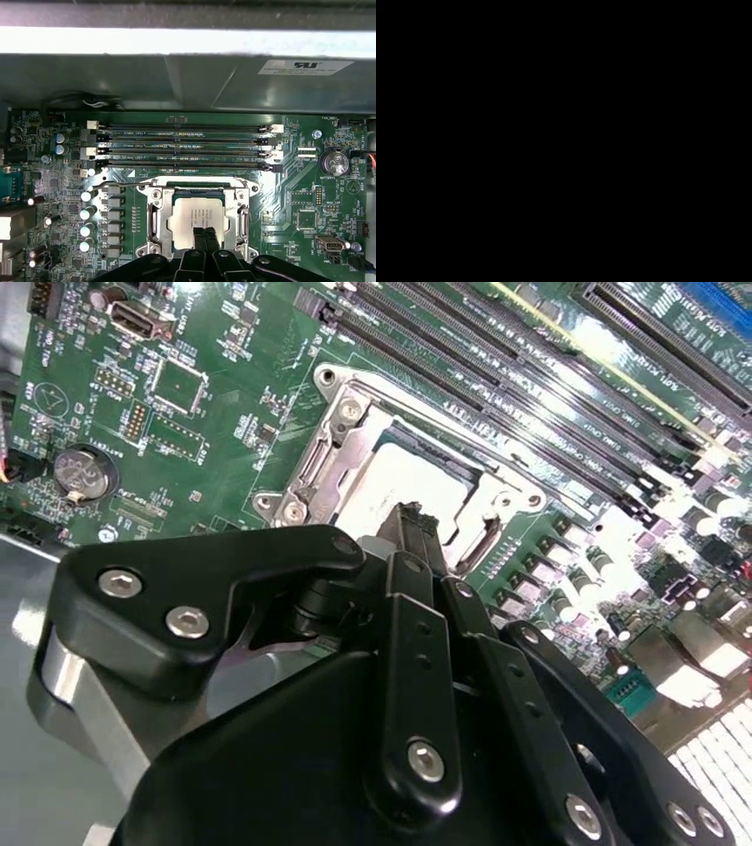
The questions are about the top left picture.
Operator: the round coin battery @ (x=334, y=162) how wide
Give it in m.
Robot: 0.023 m or so.
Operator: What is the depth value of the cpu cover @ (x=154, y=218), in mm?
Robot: Estimated at 190 mm.
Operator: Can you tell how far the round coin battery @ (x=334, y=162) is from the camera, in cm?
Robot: Somewhere near 19.0 cm.
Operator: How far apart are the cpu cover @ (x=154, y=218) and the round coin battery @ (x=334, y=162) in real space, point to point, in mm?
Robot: Straight line: 155 mm.
